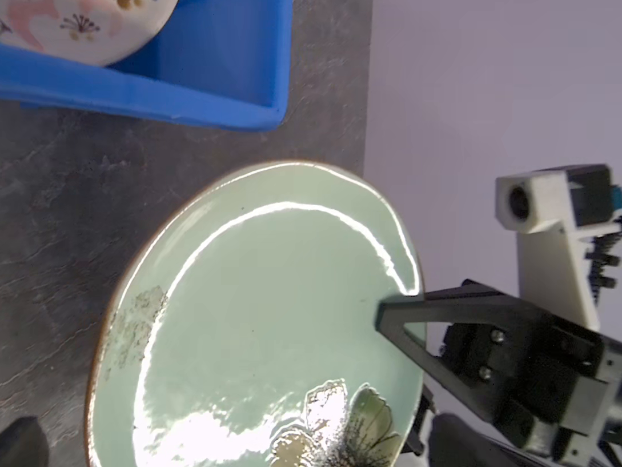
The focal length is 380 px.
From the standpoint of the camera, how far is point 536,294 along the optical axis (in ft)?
0.906

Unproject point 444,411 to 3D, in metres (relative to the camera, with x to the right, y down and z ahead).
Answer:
(0.150, 0.196, 0.509)

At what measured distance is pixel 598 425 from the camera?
0.225m

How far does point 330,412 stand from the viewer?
0.235 m

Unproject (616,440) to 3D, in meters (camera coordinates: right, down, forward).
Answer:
(0.162, 0.106, 0.257)

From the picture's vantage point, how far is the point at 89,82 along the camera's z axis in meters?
0.109

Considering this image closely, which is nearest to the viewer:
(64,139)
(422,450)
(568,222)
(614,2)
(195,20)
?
(64,139)

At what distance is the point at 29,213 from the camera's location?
180 mm

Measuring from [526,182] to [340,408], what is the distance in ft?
0.535

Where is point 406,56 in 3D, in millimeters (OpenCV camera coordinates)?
(131, -240, 592)

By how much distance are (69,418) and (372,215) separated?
0.712 feet

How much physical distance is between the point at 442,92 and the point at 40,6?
0.545 metres

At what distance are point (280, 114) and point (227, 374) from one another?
0.130m

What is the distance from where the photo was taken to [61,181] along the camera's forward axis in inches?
7.61

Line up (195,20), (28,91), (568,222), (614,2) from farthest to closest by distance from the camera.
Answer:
(614,2) > (568,222) > (195,20) > (28,91)

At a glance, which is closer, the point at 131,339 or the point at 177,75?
the point at 131,339

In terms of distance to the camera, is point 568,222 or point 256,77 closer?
point 256,77

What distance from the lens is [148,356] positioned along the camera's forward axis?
0.153 metres

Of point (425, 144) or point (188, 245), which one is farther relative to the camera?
point (425, 144)

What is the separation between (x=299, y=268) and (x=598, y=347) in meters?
0.148

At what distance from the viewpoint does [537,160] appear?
1.922ft

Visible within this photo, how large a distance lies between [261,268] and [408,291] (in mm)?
101

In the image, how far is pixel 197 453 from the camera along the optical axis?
7.09 inches
